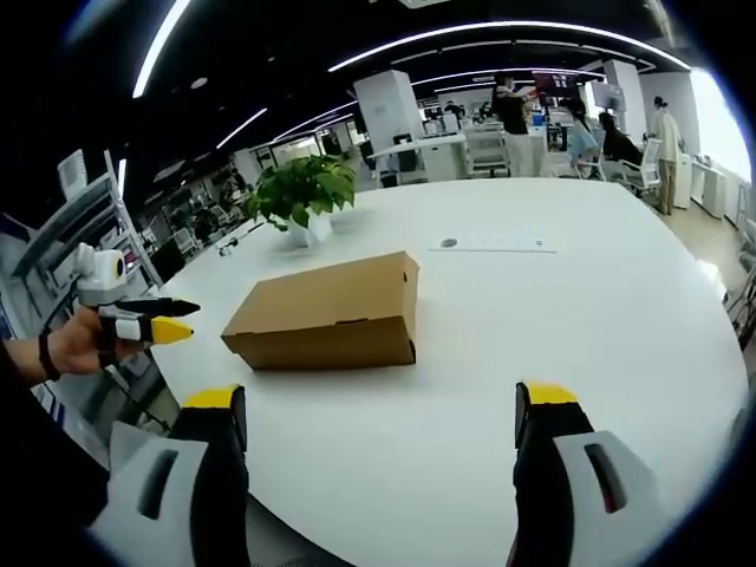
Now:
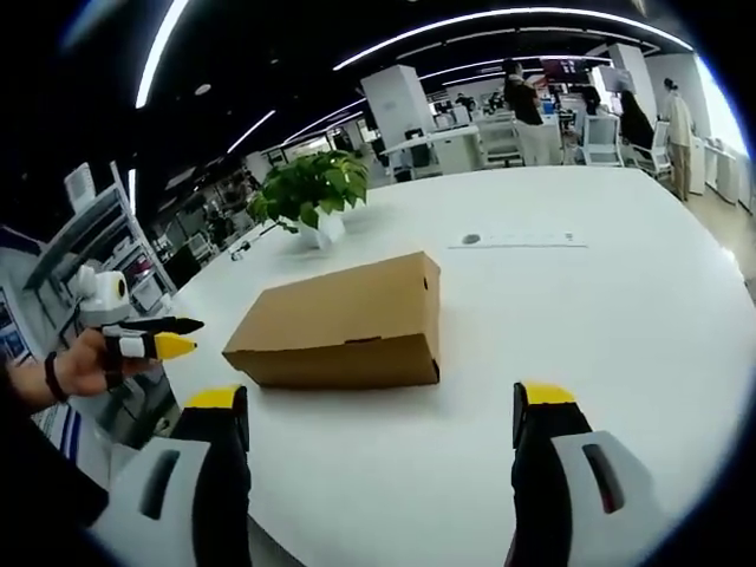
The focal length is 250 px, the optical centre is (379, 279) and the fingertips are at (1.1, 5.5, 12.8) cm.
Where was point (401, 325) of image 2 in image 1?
[384, 310]
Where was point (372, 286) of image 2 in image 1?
[359, 279]
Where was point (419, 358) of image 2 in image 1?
[398, 339]
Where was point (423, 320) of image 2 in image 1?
[402, 306]
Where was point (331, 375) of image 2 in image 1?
[321, 355]
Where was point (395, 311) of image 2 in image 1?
[379, 298]
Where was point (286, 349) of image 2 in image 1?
[283, 330]
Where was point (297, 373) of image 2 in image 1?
[290, 355]
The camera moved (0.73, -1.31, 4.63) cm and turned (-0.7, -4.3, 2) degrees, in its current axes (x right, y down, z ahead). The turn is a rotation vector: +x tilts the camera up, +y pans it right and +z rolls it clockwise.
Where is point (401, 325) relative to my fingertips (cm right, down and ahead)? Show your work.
Match in image 1: (384, 310)
Lens distortion: too large to triangulate
Depth by eye ≈ 22.9 cm
Right of the camera ≈ 2.1 cm
Down from the camera ≈ 4.4 cm
Offset = (right, down, depth) − fingertips = (2.1, 4.4, 22.9) − (1.1, 5.5, 12.8) = (1.0, -1.1, 10.1) cm
Between the fingers? no
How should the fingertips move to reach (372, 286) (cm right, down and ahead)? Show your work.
Match in image 1: (359, 279)
Lens distortion: small
Corrected for the turn = (359, 279) rotated by (0.7, 4.3, -2) degrees = (378, 276)
Shift in y = 276 − 286 = -10 px
Pixels from centre = 276 − 279 = -3 px
Depth = (focal length × move down − pixels from centre × move ahead) ÷ shift = (250 × (-1.31) − (-3) × 4.63) ÷ (-10) = (-327.5 − (-13.89)) ÷ (-10) = -313.61 ÷ (-10) = 31.4 cm
Right of the camera = (x − centre x) × depth ÷ focal length = (372 − 379) × 31.4 ÷ 250 = -0.9 cm
Down from the camera = (y − centre y) × depth ÷ focal length = (286 − 279) × 31.4 ÷ 250 = 0.9 cm
Offset = (right, down, depth) − fingertips = (-0.9, 0.9, 31.4) − (1.1, 5.5, 12.8) = (-2.0, -4.6, 18.6) cm
Between the fingers? no
